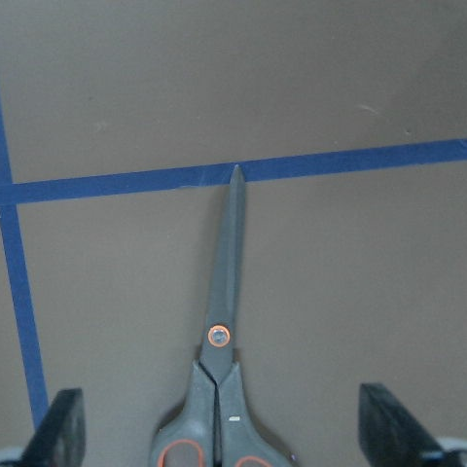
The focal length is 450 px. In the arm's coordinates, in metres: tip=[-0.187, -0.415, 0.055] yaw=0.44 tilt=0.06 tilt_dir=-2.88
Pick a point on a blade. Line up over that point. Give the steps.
Blade: pixel (216, 359)
Where the gripper would land: (217, 344)
Offset right in the picture ≈ -0.001 m
Offset up in the picture ≈ -0.009 m
Picture right, in the arm's axes = (cos(yaw), sin(yaw)) = (cos(0.44), sin(0.44)) = (0.905, 0.426)
Picture up, in the arm's axes = (-sin(yaw), cos(yaw)) = (-0.426, 0.905)
Move = offset right × picture right + offset up × picture up = -0.001 × (0.905, 0.426) + (-0.009) × (-0.426, 0.905) = (0.003, -0.009) m
New position = tip + move = (-0.187, -0.415) + (0.003, -0.009) = (-0.184, -0.424) m
Length of the move = √(0.003² + (-0.009)²) = 0.009 m
Lined up already (within 0.02 m)? 0.009 < 0.02, so yes
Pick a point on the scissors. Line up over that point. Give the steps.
Scissors: pixel (212, 428)
Where the gripper would land: (217, 344)
Offset right in the picture ≈ -0.003 m
Offset up in the picture ≈ -0.045 m
Picture right, in the arm's axes = (cos(yaw), sin(yaw)) = (cos(0.44), sin(0.44)) = (0.905, 0.426)
Picture up, in the arm's axes = (-sin(yaw), cos(yaw)) = (-0.426, 0.905)
Move = offset right × picture right + offset up × picture up = -0.003 × (0.905, 0.426) + (-0.045) × (-0.426, 0.905) = (0.016, -0.042) m
New position = tip + move = (-0.187, -0.415) + (0.016, -0.042) = (-0.171, -0.457) m
Length of the move = √(0.016² + (-0.042)²) = 0.045 m
Lined up already (within 0.02 m)? 0.045 ≥ 0.02, so no
